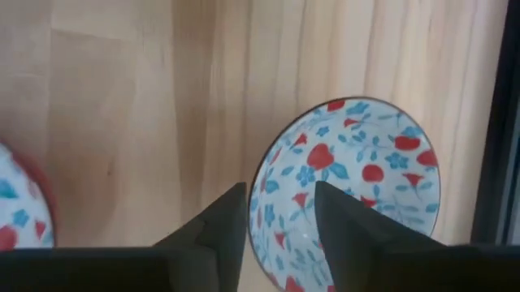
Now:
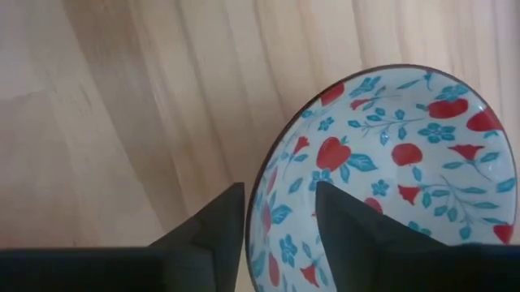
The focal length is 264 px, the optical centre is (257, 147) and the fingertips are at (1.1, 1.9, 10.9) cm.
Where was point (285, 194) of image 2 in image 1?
[278, 173]
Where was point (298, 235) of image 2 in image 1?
[279, 208]
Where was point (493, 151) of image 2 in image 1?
[429, 181]
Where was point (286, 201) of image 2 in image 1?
[278, 179]
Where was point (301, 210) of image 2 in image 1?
[285, 191]
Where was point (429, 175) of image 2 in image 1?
[384, 193]
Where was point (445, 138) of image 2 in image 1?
[401, 166]
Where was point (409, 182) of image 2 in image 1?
[369, 195]
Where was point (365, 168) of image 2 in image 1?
[340, 175]
